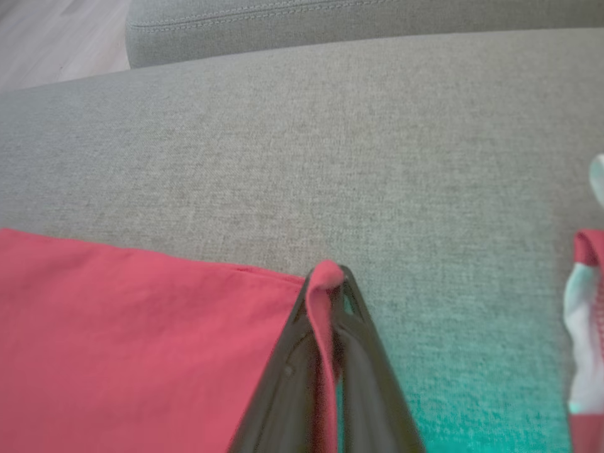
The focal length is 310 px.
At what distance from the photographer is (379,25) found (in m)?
0.293

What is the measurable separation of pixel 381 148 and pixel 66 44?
1.530 meters

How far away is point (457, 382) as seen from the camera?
79mm

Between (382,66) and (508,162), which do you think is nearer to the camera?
(508,162)

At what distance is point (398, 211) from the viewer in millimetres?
112

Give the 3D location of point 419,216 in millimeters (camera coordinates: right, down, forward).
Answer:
(42, -4, 109)

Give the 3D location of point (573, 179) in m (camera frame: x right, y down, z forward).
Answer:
(0.099, -0.018, 0.106)

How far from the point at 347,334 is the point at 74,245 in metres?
0.116

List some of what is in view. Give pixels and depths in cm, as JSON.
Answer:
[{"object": "garment", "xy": [111, 340], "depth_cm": 10.0}]

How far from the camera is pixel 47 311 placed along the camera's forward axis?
110 mm

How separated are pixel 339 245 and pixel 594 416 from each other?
83 mm

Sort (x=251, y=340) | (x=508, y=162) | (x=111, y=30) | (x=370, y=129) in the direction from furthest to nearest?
1. (x=111, y=30)
2. (x=370, y=129)
3. (x=508, y=162)
4. (x=251, y=340)

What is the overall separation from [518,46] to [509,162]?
10.3 cm

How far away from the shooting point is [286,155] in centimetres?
14.0

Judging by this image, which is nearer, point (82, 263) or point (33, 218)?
point (82, 263)

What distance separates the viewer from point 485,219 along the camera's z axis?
103 millimetres

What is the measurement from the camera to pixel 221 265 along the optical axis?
110mm

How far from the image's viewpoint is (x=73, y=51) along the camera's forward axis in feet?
3.811
